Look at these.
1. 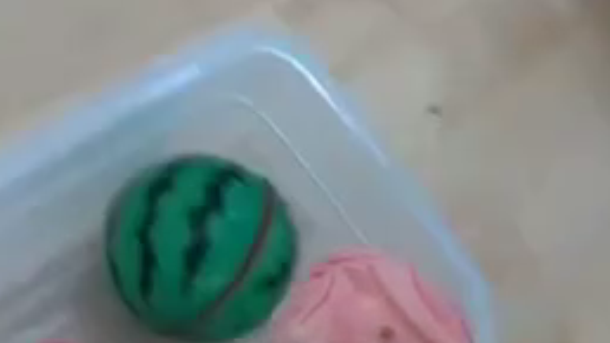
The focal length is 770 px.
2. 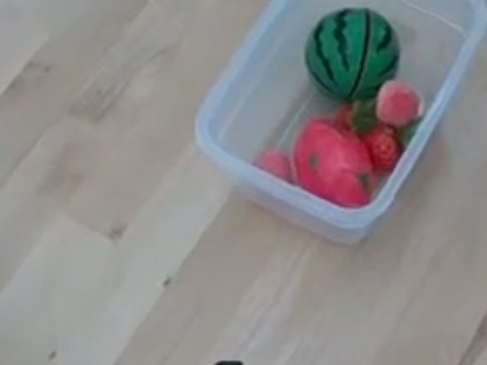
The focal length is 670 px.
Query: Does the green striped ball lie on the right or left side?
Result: right
